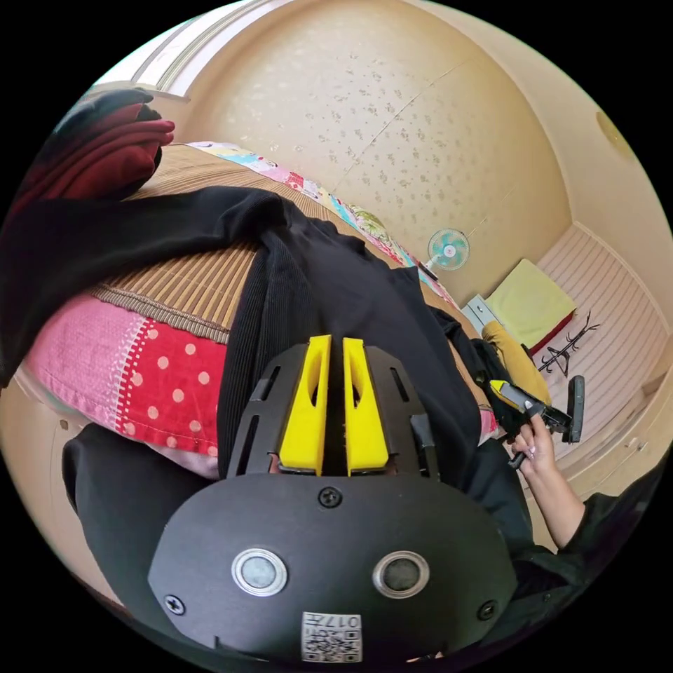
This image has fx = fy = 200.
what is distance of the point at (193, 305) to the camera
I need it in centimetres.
19.7 cm
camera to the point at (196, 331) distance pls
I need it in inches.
7.2 in
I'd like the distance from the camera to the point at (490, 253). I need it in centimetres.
246.1 cm
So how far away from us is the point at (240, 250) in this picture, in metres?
0.318 m
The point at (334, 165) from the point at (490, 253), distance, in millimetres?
2674 mm
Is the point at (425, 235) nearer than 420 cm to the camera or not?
Yep
